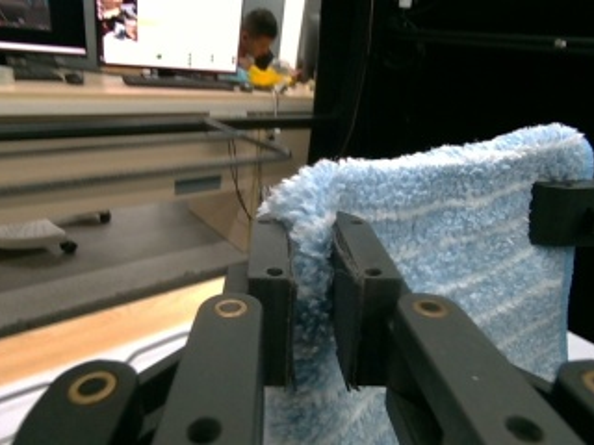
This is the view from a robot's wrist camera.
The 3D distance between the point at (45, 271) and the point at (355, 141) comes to 1.33 meters.
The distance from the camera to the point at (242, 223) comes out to 1.88 meters.
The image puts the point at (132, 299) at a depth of 1.47 meters.
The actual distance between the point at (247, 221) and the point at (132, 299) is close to 0.61 meters.
